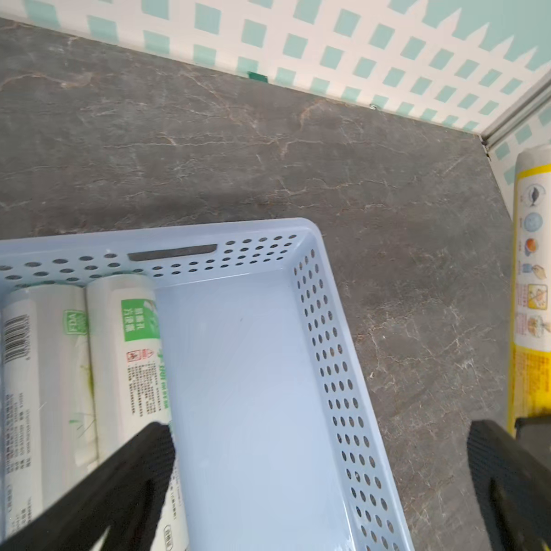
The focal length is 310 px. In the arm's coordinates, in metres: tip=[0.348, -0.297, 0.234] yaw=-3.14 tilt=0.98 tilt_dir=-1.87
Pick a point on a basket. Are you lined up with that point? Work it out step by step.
Basket: pixel (285, 471)
Where the gripper would land if lowered straight down: (218, 431)
Gap right in the picture ~ 0.064 m
Gap up in the picture ~ -0.031 m
Picture right, in the arm's axes = (cos(yaw), sin(yaw)) = (cos(-3.14), sin(-3.14)) = (-1.000, -0.002)
Picture up, in the arm's axes = (-sin(yaw), cos(yaw)) = (0.002, -1.000)
Move = gap right * picture right + gap up * picture up = 0.064 * (-1.000, -0.002) + (-0.031) * (0.002, -1.000) = (-0.064, 0.031) m
Target = tip + move = (0.348, -0.297) + (-0.064, 0.031) = (0.284, -0.266) m
Distance to move = sqrt((-0.064)**2 + 0.031**2) = 0.071 m
Lined up (within 0.02 m)? 0.071 >= 0.02, so no
